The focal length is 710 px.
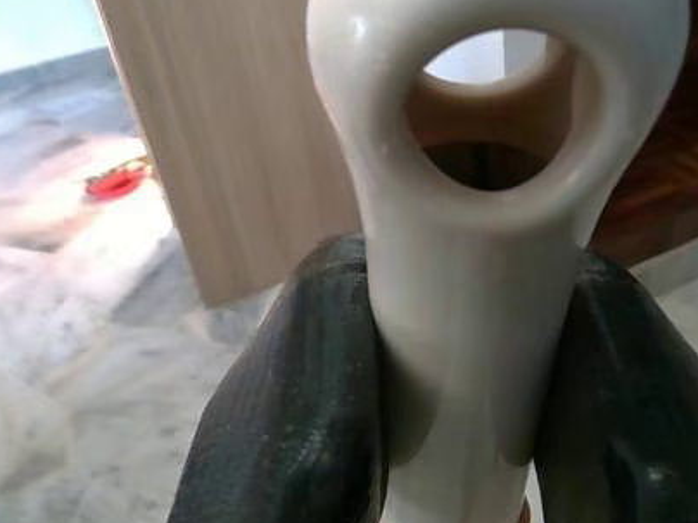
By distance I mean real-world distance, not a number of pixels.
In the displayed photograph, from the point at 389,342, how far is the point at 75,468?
126.0cm

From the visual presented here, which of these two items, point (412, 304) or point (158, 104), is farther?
point (158, 104)

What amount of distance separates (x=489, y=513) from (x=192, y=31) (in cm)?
119.0

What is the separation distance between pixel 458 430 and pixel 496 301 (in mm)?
19

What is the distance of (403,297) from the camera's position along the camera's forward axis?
0.227 feet

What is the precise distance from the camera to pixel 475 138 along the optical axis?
0.066 meters

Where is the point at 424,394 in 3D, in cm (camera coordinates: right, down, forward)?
(0.8, 1.4, 7.6)

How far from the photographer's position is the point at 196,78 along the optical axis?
1.220 m

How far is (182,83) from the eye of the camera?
3.992 ft

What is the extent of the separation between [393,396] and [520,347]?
0.058 feet

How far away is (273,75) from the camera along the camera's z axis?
1.265 meters

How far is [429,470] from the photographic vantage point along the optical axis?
8.2cm

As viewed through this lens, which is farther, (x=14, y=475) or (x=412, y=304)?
(x=14, y=475)

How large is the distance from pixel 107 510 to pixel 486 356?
1.179 m

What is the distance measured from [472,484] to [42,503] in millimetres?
1228

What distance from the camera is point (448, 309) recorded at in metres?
0.067

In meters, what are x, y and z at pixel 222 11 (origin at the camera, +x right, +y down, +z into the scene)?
(-0.211, -0.420, 1.171)

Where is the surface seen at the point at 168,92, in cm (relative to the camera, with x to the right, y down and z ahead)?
(-30.7, -29.1, 121.6)

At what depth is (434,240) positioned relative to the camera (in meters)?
0.061

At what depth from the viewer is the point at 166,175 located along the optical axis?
51.11 inches
